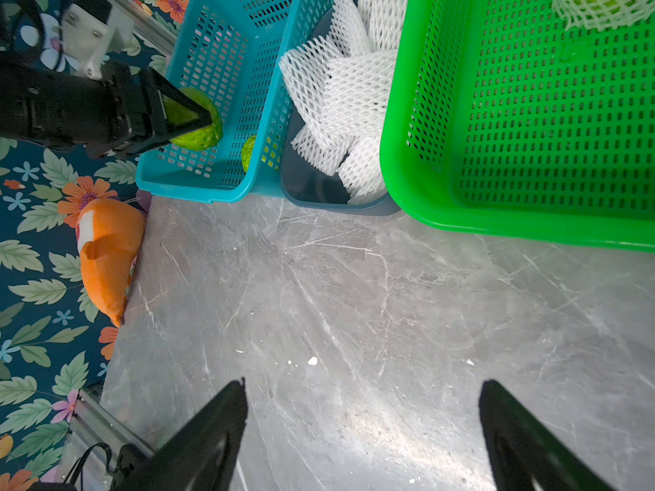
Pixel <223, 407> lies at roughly 96 millimeters from the camera.
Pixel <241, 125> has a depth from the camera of 500 millimeters.
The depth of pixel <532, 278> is 225 millimeters.
